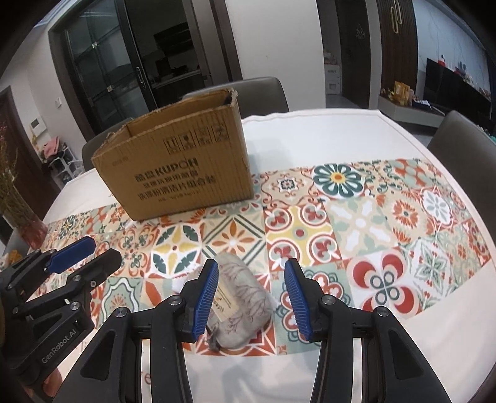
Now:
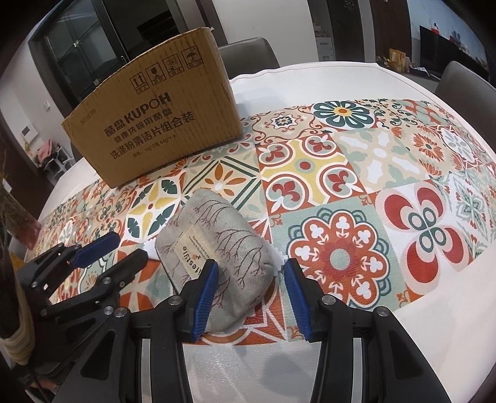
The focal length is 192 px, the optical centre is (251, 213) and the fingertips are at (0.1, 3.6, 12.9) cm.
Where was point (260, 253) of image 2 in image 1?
[264, 302]
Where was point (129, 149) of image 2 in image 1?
[156, 195]
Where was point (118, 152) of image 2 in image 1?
[145, 195]
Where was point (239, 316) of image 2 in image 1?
[246, 338]
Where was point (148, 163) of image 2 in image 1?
[170, 207]
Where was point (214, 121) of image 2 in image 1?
[232, 185]
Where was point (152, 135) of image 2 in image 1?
[178, 188]
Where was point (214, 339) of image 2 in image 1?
[228, 352]
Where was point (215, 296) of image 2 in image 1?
[231, 325]
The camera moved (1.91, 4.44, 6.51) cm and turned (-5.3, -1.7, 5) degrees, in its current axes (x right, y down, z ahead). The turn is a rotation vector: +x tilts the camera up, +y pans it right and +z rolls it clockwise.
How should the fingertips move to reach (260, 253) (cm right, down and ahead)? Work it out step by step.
In image 1: (264, 302)
Lens distortion: too large to triangulate
Depth ≈ 10.7 cm
Right of the camera = (x − centre x) × depth / focal length = (260 − 251) × 10.7 / 192 = 0.5 cm
Down from the camera = (y − centre y) × depth / focal length = (253 − 213) × 10.7 / 192 = 2.2 cm
From the fingertips = (right, down, depth) − fingertips = (0.5, 2.2, 10.7) − (0.1, 3.6, 12.9) = (0.4, -1.4, -2.2) cm
Between the fingers? no
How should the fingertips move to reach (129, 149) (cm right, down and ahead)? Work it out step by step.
In image 1: (156, 195)
Lens distortion: too large to triangulate
Depth ≈ 20.7 cm
Right of the camera ≈ -16.1 cm
Down from the camera ≈ -8.5 cm
From the fingertips = (right, down, depth) − fingertips = (-16.1, -8.5, 20.7) − (0.1, 3.6, 12.9) = (-16.2, -12.1, 7.8) cm
Between the fingers? no
